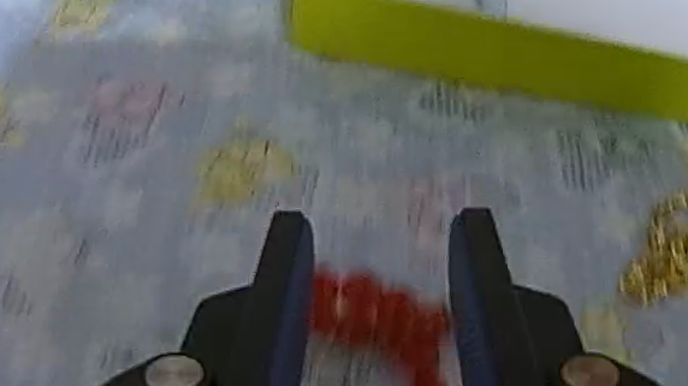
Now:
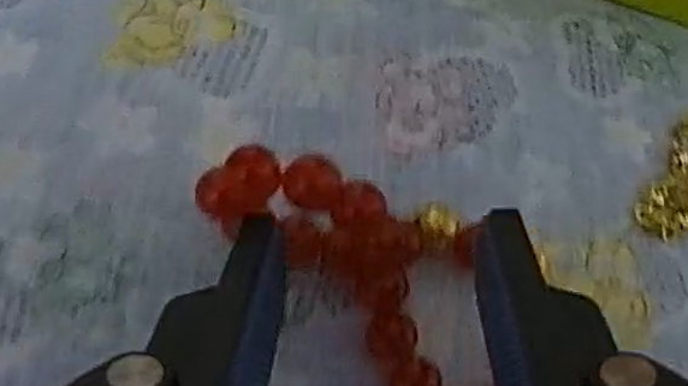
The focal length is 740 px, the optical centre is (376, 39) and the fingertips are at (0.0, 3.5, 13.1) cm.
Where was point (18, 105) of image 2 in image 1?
[131, 243]
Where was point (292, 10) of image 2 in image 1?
[337, 148]
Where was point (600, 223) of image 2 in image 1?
[591, 297]
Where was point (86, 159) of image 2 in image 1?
[189, 280]
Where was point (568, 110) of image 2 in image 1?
[562, 207]
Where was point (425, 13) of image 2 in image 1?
[443, 139]
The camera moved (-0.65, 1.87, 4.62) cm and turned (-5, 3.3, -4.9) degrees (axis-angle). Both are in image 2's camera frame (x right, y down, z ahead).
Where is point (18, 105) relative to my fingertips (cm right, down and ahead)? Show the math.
In image 1: (131, 243)
Lens distortion: too large to triangulate
Estimated depth: about 14.1 cm
Right of the camera: about -7.4 cm
Down from the camera: about 1.4 cm
From the fingertips = (right, down, depth) - fingertips = (-7.4, 1.4, 14.1) - (0.0, 3.5, 13.1) = (-7.4, -2.1, 1.0) cm
Would closing now pinch that exact spot? no
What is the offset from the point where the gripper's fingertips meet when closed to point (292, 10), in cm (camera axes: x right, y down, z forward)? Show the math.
In image 1: (337, 148)
Lens distortion: small
Corrected for the turn = (337, 148) rotated by (5, -3.3, 4.9) degrees = (288, 78)
Disparity in y = 78 - 10 = 68 px
Pixels from centre = 78 - 39 = 39 px
Depth = (focal length * move down - pixels from centre * move ahead) / disparity = (740 * 1.87 - 39 * 4.62) / 68 = (1383.8 - 180.18) / 68 = 1203.62 / 68 = 17.7 cm
Right of the camera = (x - centre x) * depth / focal length = (292 - 376) * 17.7 / 740 = -2.0 cm
Down from the camera = (y - centre y) * depth / focal length = (10 - 39) * 17.7 / 740 = -0.7 cm
From the fingertips = (right, down, depth) - fingertips = (-2.0, -0.7, 17.7) - (0.0, 3.5, 13.1) = (-2.0, -4.2, 4.6) cm
Would closing now pinch that exact spot? no
